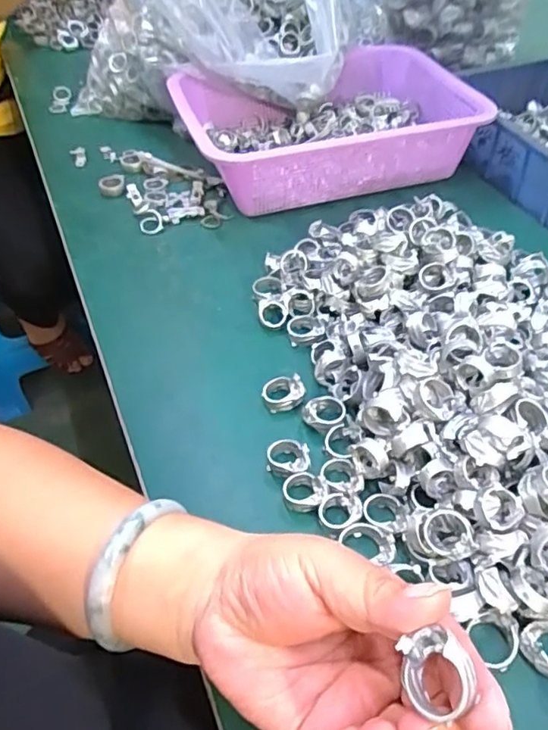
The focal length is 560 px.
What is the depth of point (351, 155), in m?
0.58
